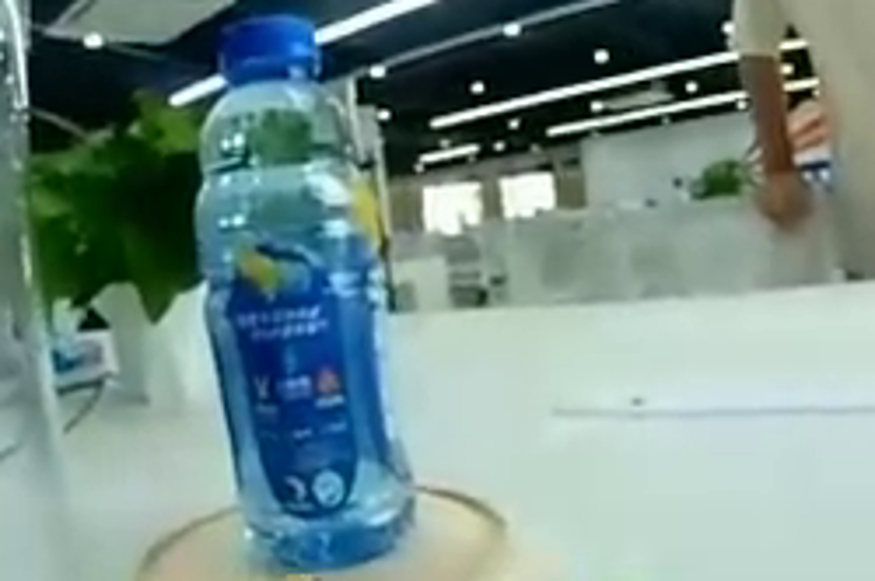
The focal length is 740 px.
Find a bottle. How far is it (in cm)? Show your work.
Position in the image: (292, 264)
Endpoints: (208, 304), (382, 281)
Span in pixels = √((382 − 208)² + (304 − 281)²) = 176 px
True span ≈ 6.4 cm
Depth = focal length × true span / span in pixels = 740 × 6.4 / 176 = 26.9 cm
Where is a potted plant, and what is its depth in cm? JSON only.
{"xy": [113, 194], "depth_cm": 64.5}
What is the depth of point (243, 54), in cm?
26.6
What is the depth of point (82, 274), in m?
0.662
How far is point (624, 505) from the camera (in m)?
0.322
